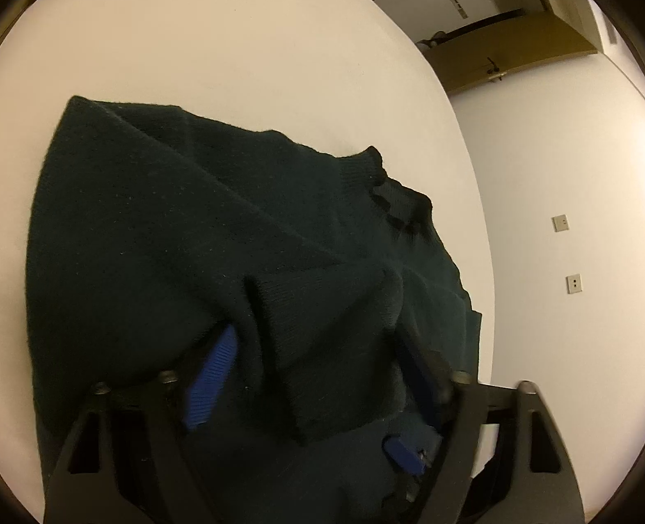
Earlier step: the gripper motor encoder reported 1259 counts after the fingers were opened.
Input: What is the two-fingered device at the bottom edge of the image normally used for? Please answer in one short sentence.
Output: It is normally used for grasping and holding objects.
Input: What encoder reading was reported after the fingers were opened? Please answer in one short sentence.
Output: The encoder reading was 1259 counts.
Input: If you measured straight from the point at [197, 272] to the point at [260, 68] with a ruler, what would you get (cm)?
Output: 14.1
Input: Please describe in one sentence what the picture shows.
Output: A gripper with two black fingers is positioned over a dark green knitted garment on a pale surface, with a white wall and a brown panel in the background.
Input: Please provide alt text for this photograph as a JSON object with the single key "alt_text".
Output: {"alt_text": "A dark green knitted garment lying on a pale surface, with two black gripper fingers with blue pads in the foreground."}
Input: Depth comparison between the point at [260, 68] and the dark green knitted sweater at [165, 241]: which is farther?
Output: point at [260, 68]
